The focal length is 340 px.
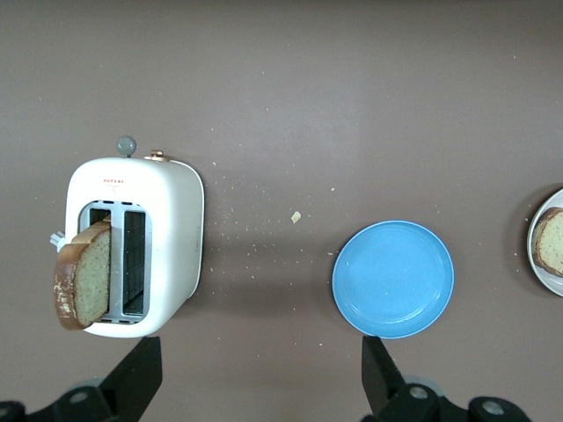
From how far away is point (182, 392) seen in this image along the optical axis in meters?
0.60

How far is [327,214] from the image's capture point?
0.56 metres

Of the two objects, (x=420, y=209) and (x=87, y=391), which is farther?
(x=420, y=209)

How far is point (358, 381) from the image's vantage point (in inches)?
23.36

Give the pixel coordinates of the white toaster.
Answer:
(142, 243)

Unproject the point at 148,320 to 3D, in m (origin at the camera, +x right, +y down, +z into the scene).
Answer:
(-0.164, 0.128, 0.410)

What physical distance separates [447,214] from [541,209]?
0.468 feet

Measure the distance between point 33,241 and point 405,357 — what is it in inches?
26.06

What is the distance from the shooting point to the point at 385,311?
22.55 inches

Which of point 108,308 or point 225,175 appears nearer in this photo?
point 108,308

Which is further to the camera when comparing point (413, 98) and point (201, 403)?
point (201, 403)

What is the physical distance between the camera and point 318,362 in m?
0.59

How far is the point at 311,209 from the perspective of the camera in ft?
1.84

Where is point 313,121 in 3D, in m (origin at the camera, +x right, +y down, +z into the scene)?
(0.047, -0.148, 0.543)

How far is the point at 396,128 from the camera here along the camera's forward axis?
0.55m

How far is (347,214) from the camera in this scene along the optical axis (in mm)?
561

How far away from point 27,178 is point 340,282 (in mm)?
541

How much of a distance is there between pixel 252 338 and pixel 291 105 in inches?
15.46
